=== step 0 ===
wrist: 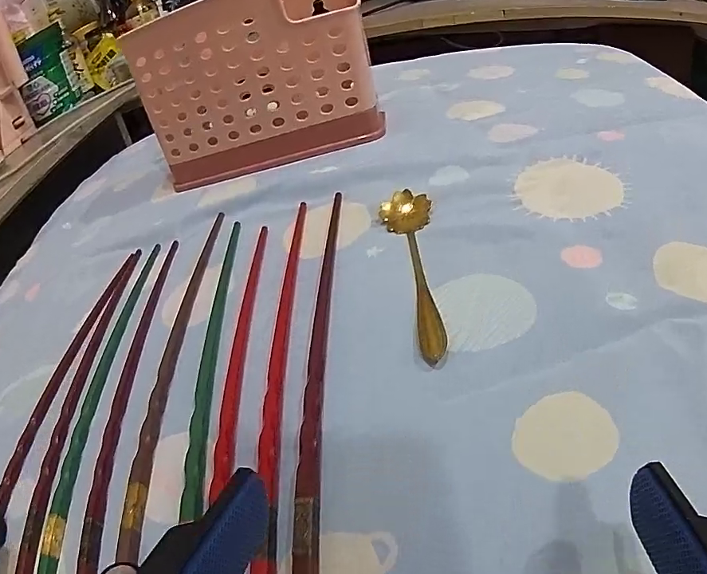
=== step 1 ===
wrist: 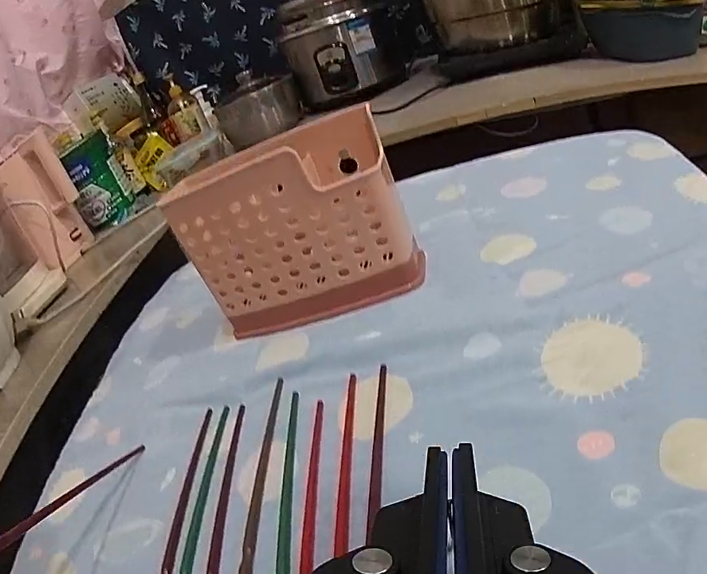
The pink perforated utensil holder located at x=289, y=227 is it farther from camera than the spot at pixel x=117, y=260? no
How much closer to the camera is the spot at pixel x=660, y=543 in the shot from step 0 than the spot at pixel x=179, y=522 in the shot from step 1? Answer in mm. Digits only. 219
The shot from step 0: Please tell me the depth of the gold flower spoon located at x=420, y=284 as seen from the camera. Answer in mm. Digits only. 222
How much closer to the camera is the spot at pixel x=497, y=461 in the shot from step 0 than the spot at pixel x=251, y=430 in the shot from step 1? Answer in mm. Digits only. 195
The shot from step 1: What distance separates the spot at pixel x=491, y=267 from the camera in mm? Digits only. 380
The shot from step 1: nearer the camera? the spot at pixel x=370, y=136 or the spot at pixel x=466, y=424 spot at pixel x=466, y=424
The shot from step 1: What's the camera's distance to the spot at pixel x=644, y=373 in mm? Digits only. 237
